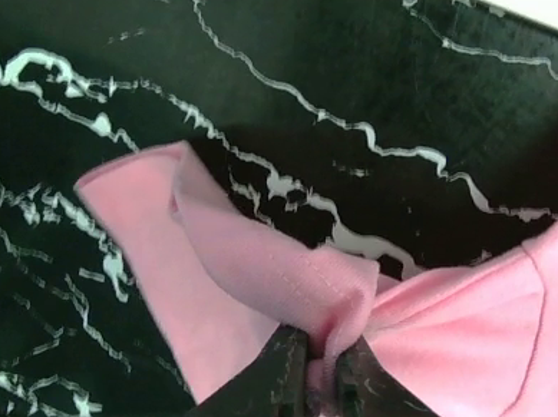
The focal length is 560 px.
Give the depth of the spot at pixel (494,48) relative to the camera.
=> Somewhere near 6.4in.
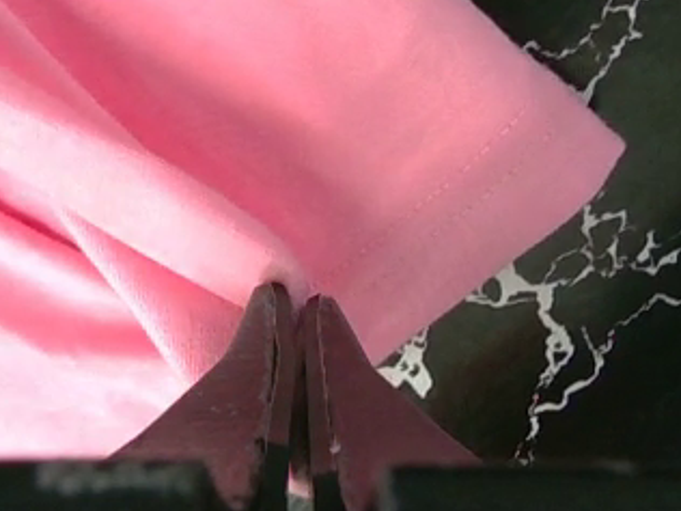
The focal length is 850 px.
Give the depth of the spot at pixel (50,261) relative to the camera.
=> Somewhere near 7.3in.
